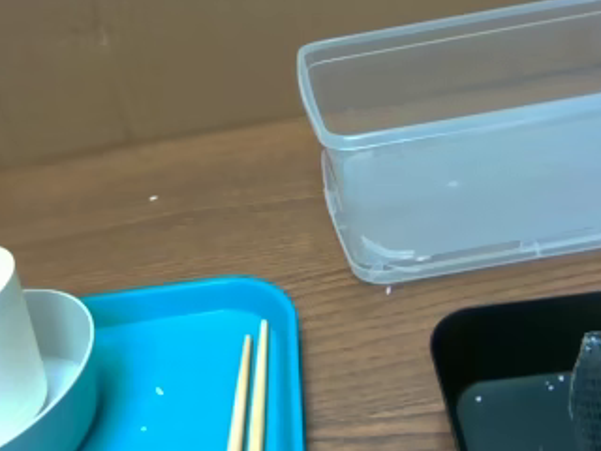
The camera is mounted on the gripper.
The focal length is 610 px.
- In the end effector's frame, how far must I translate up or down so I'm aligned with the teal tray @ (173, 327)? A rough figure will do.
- Down 187 mm
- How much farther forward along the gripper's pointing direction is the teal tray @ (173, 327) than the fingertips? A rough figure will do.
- 218 mm
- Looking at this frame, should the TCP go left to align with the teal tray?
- Yes
